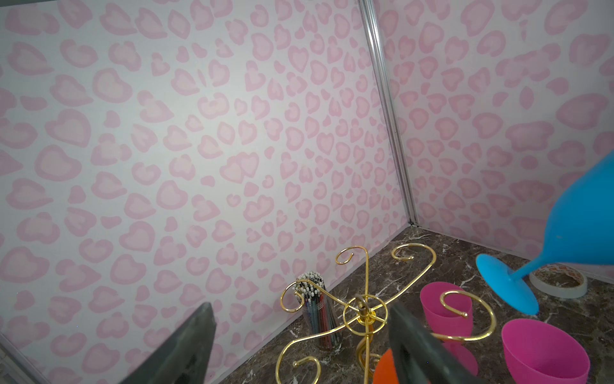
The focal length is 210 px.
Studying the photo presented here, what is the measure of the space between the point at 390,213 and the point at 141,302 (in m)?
0.903

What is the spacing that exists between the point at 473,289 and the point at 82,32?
111.1 cm

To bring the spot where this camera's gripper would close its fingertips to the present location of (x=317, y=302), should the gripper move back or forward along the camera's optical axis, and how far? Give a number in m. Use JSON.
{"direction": "forward", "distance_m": 0.449}

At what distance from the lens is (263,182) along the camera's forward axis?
2.204 ft

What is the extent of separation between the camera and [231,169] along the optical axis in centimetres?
62.7

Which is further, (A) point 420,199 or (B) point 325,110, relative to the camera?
(A) point 420,199

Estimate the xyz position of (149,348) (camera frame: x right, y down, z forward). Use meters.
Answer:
(-0.394, 0.388, 0.568)

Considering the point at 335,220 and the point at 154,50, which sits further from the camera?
the point at 335,220

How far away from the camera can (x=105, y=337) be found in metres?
0.523

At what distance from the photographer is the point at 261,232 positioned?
68.1 cm

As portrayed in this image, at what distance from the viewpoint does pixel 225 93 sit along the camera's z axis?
0.604 meters

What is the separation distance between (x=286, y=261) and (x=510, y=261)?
660 millimetres

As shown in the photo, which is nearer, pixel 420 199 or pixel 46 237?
pixel 46 237

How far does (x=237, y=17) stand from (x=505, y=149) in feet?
2.732

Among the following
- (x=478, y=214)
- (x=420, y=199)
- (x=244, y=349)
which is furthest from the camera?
(x=420, y=199)

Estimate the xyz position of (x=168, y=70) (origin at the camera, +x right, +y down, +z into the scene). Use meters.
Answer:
(-0.327, -0.286, 0.540)

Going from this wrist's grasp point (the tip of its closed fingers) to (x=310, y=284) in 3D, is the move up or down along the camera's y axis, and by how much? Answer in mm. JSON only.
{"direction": "down", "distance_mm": 173}

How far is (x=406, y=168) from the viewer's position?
2.951 ft

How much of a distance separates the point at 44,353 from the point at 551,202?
1287mm

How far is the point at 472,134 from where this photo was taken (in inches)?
26.04

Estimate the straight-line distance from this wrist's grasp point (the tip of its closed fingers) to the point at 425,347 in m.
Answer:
0.049

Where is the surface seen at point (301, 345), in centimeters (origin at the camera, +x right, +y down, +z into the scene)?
(0.8, 41.8, 62.8)

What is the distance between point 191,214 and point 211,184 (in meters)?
0.093

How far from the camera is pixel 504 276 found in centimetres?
28.3

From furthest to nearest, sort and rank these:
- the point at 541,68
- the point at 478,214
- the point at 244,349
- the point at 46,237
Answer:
the point at 478,214, the point at 244,349, the point at 541,68, the point at 46,237

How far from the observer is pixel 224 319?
65.0cm

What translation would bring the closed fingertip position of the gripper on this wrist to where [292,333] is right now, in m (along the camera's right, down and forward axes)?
(-0.018, 0.363, 0.580)
